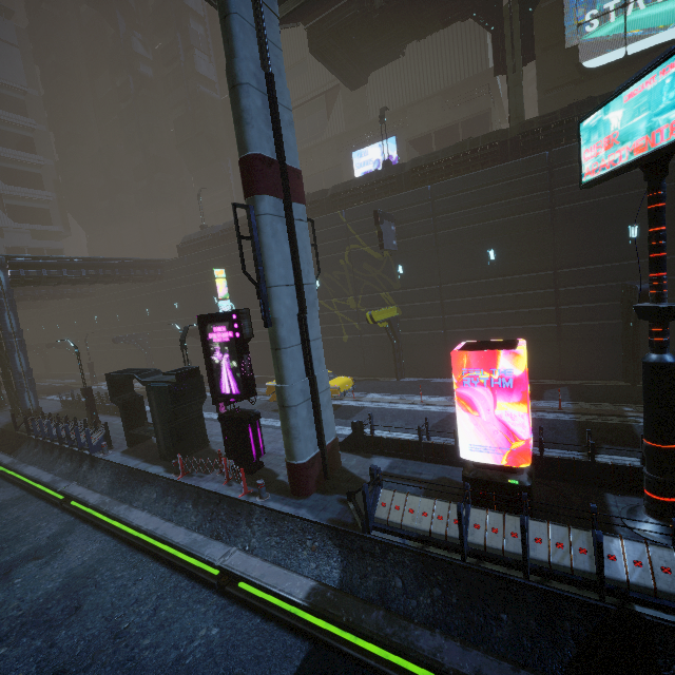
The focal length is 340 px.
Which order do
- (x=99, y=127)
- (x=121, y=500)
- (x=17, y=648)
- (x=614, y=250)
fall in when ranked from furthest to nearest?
1. (x=99, y=127)
2. (x=614, y=250)
3. (x=121, y=500)
4. (x=17, y=648)

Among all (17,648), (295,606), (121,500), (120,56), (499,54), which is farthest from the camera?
(120,56)

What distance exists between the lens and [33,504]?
48.0 ft

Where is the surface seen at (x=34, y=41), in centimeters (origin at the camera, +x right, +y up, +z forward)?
(-5573, 5437, 6203)

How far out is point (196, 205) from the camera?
52.4 m

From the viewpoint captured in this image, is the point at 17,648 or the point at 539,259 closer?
the point at 17,648

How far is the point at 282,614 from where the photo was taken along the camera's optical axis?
25.2ft

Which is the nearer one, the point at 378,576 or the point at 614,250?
the point at 378,576

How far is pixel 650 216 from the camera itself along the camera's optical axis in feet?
22.5

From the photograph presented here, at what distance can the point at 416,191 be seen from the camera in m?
20.6

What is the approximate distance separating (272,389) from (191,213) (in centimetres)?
4510

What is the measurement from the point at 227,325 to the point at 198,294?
23427mm

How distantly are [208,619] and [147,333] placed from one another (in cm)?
3611

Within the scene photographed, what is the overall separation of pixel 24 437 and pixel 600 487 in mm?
29618

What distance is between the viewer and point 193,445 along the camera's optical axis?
15031 mm

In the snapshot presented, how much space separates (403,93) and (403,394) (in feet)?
105

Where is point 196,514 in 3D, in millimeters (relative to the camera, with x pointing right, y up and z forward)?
(-4847, -6081, 11617)

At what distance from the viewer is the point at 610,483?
9062mm

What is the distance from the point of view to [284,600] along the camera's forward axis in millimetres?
7535

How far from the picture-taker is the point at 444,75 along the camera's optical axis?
3216 centimetres

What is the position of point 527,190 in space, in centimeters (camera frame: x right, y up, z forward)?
(997, 770, 1767)

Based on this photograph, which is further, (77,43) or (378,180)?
(77,43)

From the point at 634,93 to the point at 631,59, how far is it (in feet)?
82.1
